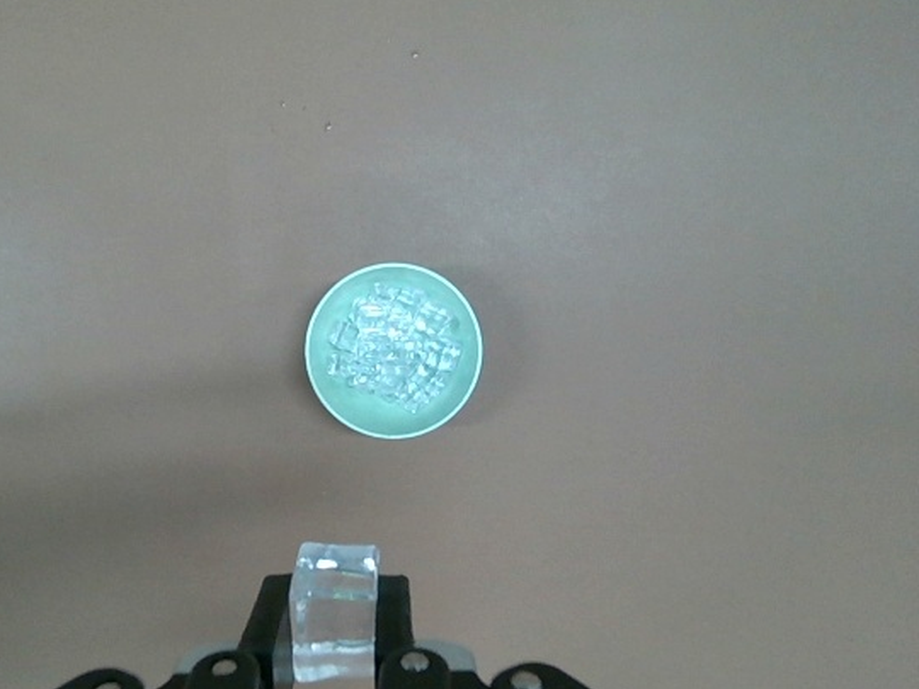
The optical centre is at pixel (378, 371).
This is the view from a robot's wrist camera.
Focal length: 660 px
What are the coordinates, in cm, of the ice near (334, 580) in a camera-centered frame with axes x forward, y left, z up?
[14.6, 1.0, -4.6]
